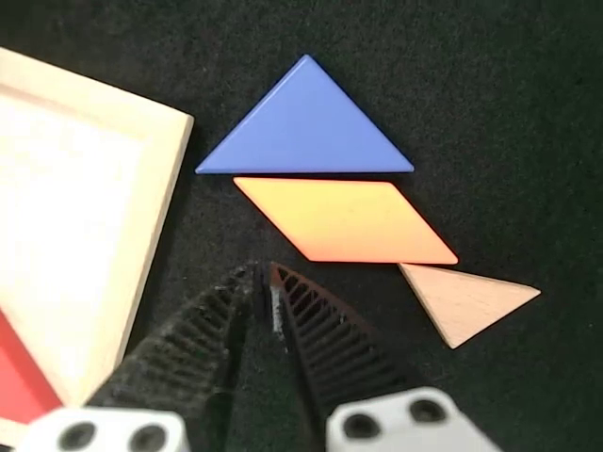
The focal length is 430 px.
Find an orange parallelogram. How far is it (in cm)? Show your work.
Pixel: (344, 221)
Endpoints: (344, 261), (347, 181)
Apparent size = √((347 − 344)² + (261 − 181)²) = 80 px
Real size ≈ 2.6 cm
Depth = focal length × real size ÷ apparent size = 430 × 2.6 ÷ 80 = 14.0 cm
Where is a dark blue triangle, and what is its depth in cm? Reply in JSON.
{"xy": [306, 127], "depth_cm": 13.0}
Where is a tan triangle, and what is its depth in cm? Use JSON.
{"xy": [466, 299], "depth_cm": 14.2}
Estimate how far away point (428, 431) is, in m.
0.073
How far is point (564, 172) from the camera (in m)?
0.145
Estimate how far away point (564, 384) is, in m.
0.157
